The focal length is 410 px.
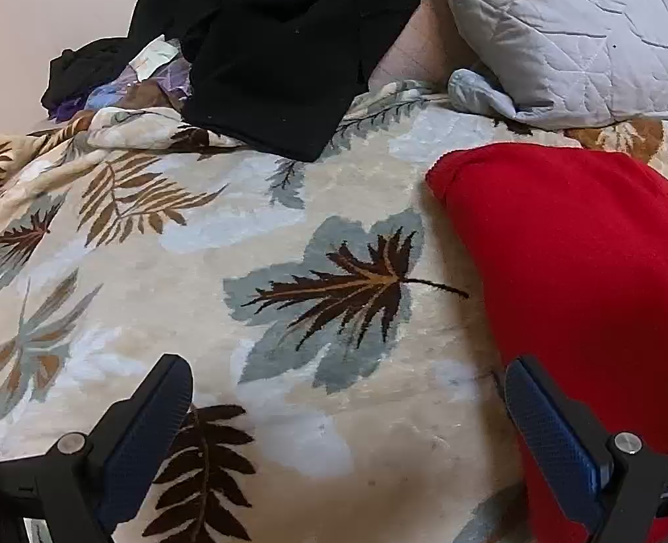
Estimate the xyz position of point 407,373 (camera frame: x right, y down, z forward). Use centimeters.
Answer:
(4.0, 5.6, 21.5)

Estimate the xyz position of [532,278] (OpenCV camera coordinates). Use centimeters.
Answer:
(9.4, 0.4, 17.5)

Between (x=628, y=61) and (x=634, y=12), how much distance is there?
7.6 centimetres

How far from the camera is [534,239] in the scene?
186mm

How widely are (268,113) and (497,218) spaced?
0.266m

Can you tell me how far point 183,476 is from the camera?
0.188m

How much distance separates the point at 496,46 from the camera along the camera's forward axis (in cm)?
32.0

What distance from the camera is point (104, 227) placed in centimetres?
32.9

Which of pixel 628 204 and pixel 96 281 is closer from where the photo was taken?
pixel 628 204

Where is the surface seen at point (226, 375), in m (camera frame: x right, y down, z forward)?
(-0.063, 0.062, 0.228)

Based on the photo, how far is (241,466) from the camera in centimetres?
19.0

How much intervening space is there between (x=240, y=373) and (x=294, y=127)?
24.9 centimetres

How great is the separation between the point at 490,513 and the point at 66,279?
1.141 feet

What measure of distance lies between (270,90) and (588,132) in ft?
1.055

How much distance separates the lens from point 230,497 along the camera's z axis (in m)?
0.180

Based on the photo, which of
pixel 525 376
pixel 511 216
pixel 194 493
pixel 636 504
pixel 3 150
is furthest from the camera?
pixel 3 150

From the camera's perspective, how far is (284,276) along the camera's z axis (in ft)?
0.903

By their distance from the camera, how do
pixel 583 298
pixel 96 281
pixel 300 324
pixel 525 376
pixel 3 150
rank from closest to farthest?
pixel 525 376 < pixel 583 298 < pixel 300 324 < pixel 96 281 < pixel 3 150

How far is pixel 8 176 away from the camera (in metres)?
0.419

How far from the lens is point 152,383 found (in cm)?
9.6

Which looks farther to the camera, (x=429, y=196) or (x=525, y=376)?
(x=429, y=196)

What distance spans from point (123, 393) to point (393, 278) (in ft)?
0.621

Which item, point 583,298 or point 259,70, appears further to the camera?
point 259,70
